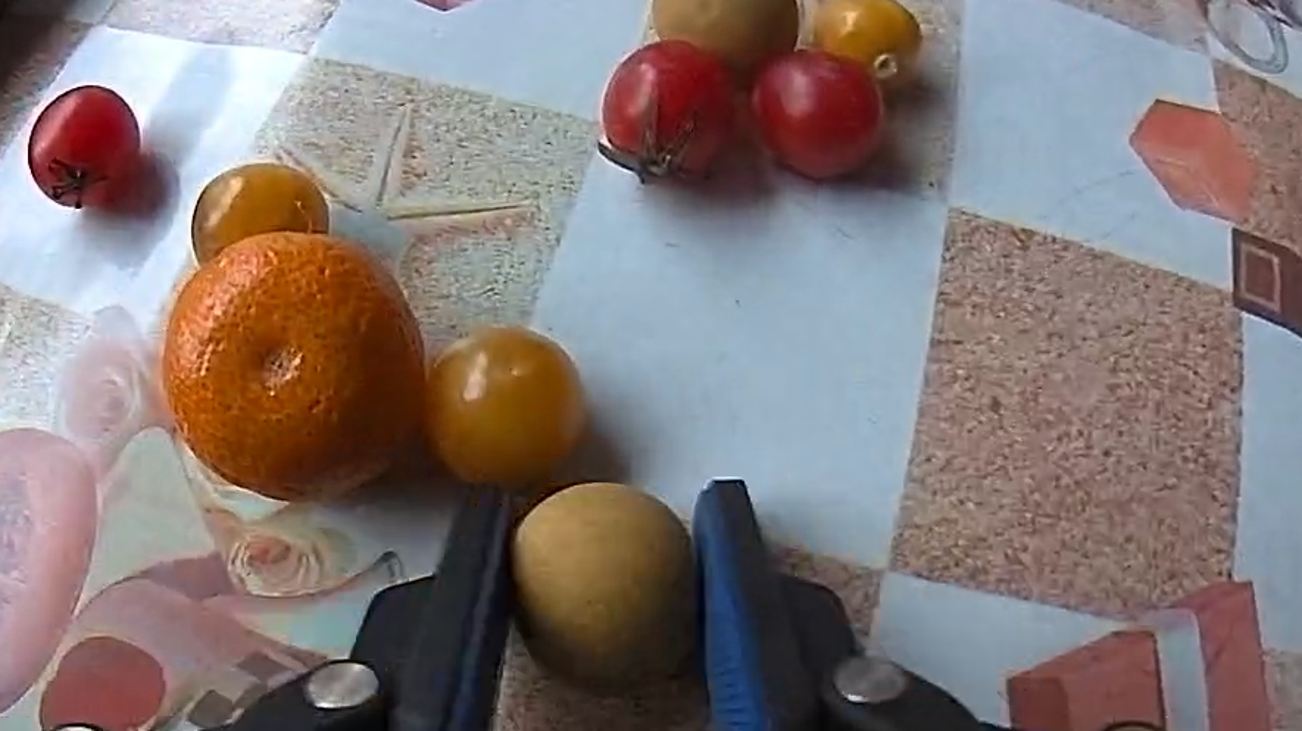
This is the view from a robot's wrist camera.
Between the red fruit at (812, 102) and the orange at (290, 340), which one has the shorter length in reality?
(A) the red fruit (B) the orange
Answer: A
Toward which side of the frame must the orange at (290, 340) be moved to get to the red fruit at (812, 102)? Choose left or right.
(A) left (B) right
Answer: B
In screen terms, is the orange at (290, 340) up or down from the red fruit at (812, 102)?
(A) up (B) down
Answer: B
